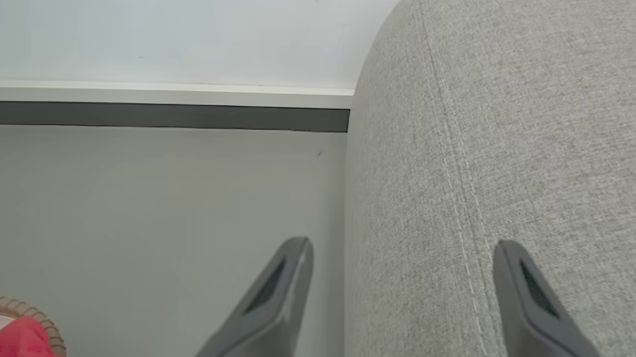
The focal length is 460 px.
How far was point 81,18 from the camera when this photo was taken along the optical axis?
618 mm

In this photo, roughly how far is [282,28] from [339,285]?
1.059 ft

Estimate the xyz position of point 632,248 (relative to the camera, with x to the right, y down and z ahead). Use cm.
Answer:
(9.4, 2.1, 12.4)

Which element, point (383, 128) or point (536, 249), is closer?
point (536, 249)

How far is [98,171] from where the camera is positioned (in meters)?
0.657

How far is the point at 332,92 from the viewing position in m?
0.656

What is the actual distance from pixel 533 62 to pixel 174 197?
51.1 centimetres

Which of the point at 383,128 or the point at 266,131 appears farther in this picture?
the point at 266,131

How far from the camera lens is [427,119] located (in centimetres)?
21.1

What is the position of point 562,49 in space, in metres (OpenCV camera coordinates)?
(0.110, -0.060, 0.200)

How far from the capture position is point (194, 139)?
2.298 feet

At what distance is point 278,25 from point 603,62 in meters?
0.469

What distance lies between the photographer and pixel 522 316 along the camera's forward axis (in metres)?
0.078

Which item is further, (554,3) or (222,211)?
(222,211)

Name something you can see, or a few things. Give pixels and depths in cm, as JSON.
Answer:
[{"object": "wall skirting", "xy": [71, 95], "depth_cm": 67.9}]

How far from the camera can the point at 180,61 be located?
65.0 centimetres

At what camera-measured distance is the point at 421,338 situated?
0.492 feet

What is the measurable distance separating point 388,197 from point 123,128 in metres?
0.595
